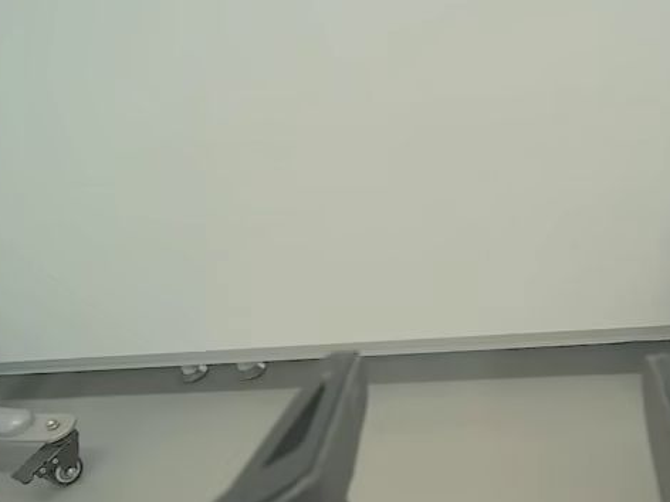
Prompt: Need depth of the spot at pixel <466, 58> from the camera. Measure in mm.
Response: 652

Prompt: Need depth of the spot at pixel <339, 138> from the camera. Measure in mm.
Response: 726

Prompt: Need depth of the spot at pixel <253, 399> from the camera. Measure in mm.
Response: 930

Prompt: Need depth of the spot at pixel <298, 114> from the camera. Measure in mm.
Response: 728

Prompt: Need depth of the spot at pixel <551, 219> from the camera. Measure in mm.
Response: 698

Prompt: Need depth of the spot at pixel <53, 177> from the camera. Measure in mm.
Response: 847

